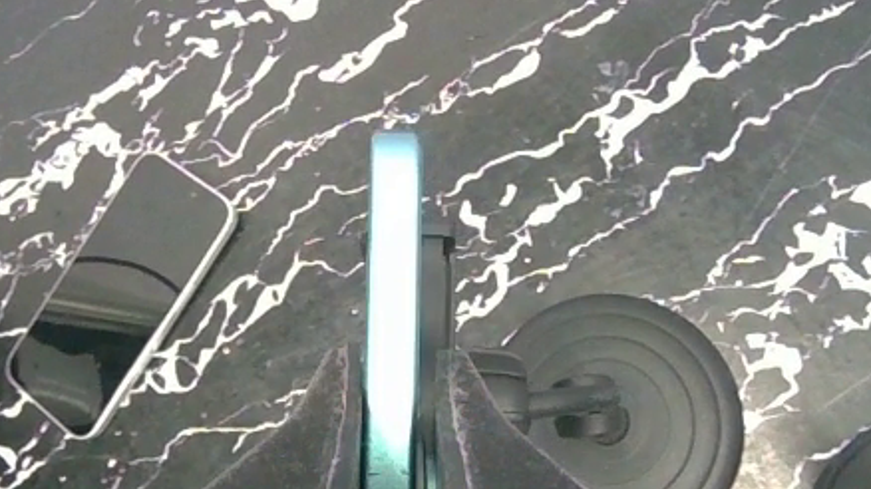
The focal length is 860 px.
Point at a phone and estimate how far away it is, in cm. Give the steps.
Pixel: (158, 237)
Endpoints: (45, 411), (196, 179)
Apparent size = √((196 - 45)² + (411 - 179)²) = 277 px
Actual size ≈ 14.6 cm
Distance = focal length × actual size / apparent size = 860 × 14.6 / 277 = 45.3 cm
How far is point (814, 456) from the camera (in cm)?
35.7
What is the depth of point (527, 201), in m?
0.41
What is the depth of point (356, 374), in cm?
12.8
